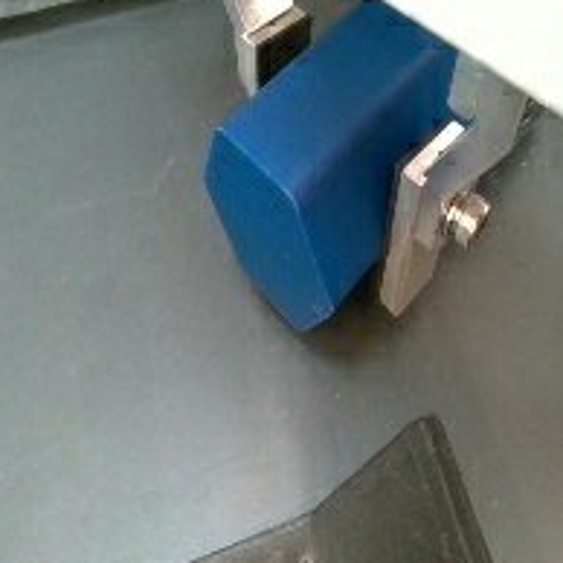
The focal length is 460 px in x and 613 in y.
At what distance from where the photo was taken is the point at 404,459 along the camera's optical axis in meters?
0.094

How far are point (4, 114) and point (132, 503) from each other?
0.501ft

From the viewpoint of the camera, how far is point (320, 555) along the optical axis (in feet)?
0.364

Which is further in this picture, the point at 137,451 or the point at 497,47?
the point at 137,451

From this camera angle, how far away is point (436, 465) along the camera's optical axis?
0.089m

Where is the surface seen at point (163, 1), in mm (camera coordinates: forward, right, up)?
(238, -59, 107)

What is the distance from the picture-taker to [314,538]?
0.113 meters

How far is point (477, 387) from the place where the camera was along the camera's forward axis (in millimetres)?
134

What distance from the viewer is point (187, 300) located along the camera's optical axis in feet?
0.517

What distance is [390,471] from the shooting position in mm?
97

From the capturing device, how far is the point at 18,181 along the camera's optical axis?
0.623ft

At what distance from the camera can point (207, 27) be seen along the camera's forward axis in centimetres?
22.6

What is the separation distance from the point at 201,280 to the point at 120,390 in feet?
0.125

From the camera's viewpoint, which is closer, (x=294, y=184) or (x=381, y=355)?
(x=294, y=184)

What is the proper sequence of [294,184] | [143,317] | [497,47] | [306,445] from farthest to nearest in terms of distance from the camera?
1. [143,317]
2. [306,445]
3. [294,184]
4. [497,47]

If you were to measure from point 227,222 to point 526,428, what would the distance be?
101mm

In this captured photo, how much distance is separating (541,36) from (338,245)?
6.2 cm

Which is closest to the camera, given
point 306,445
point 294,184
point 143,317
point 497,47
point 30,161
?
point 497,47

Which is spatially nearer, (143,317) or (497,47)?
(497,47)

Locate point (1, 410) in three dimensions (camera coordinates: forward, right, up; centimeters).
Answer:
(14.5, -8.8, -3.0)

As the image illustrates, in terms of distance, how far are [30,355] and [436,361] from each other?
132 millimetres

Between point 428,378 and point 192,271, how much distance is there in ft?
0.276

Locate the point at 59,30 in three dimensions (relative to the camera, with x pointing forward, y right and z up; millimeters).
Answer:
(235, -110, 93)
